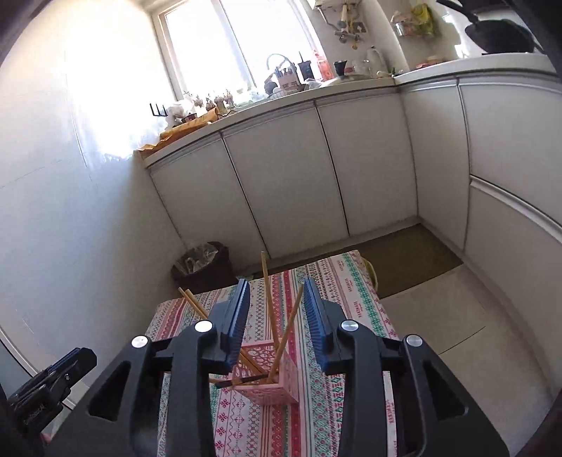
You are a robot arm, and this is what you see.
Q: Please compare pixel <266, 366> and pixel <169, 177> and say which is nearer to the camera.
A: pixel <266, 366>
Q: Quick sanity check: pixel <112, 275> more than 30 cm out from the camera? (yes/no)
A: yes
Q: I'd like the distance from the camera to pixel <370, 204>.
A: 93.8 cm
